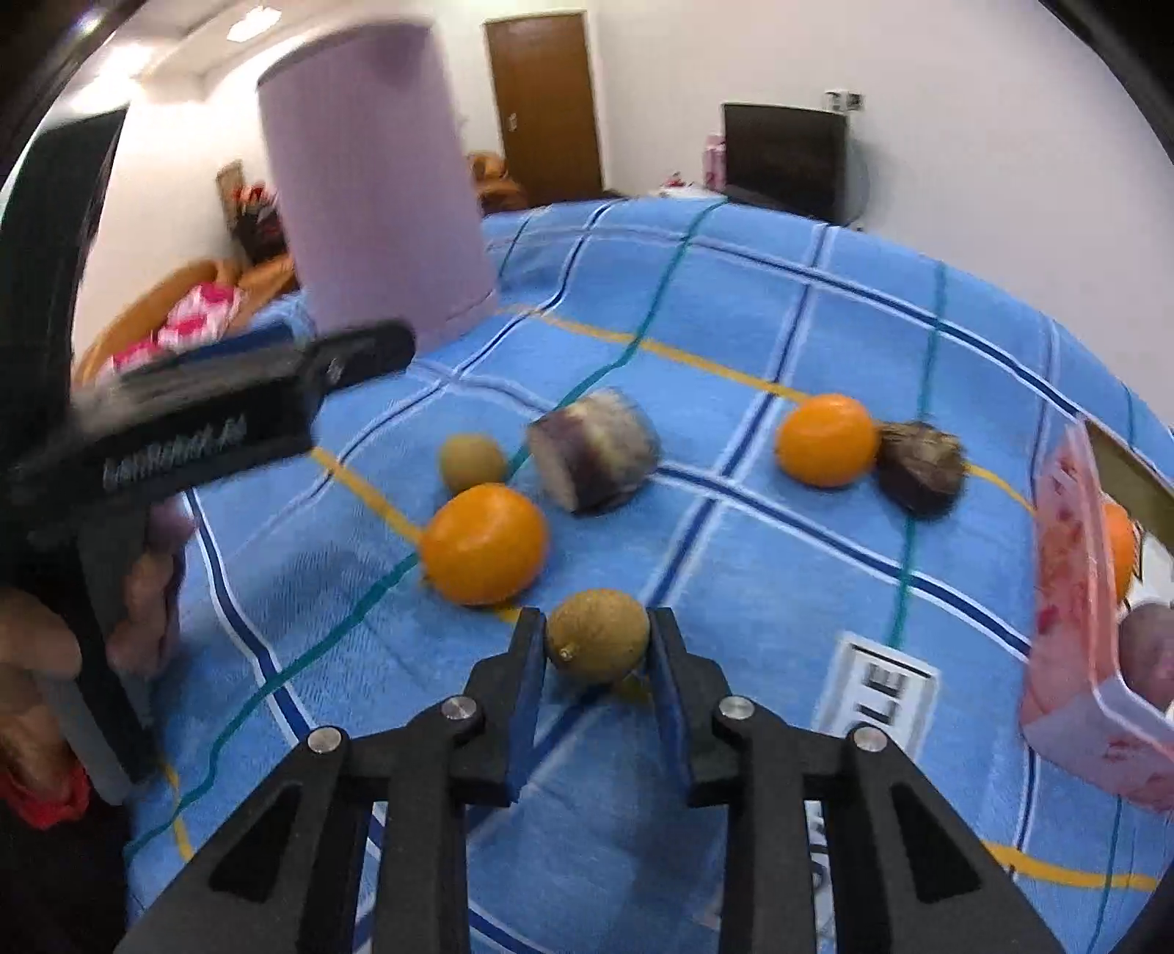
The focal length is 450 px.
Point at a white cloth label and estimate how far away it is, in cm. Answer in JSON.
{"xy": [877, 679], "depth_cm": 11.0}
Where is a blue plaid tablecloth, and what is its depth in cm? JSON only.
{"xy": [771, 566], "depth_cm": 14.1}
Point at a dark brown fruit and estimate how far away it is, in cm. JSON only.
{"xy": [921, 467], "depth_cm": 13.8}
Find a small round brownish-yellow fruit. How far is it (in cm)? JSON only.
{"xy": [599, 637], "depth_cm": 10.5}
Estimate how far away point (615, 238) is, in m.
0.26
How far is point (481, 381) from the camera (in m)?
0.22
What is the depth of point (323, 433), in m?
0.21
